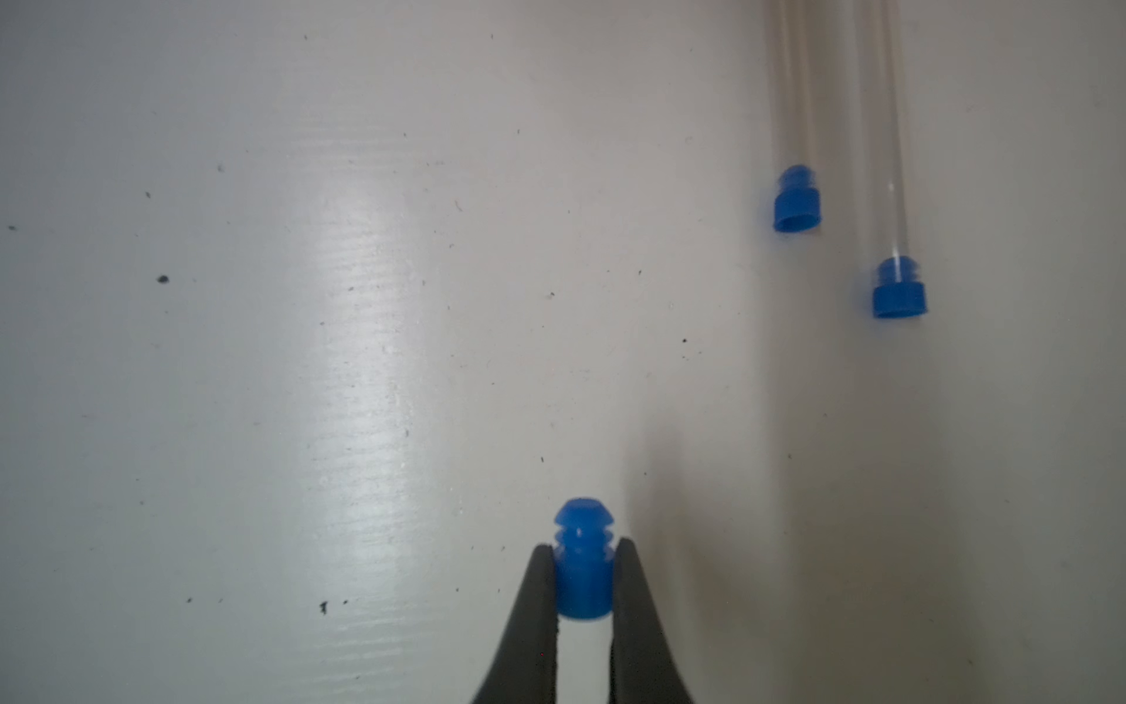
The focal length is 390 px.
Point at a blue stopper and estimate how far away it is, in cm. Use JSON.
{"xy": [584, 553], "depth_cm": 8.8}
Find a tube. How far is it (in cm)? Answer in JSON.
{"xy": [897, 294], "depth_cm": 15.0}
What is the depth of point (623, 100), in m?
0.155
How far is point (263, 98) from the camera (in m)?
0.148
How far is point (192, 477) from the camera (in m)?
0.140
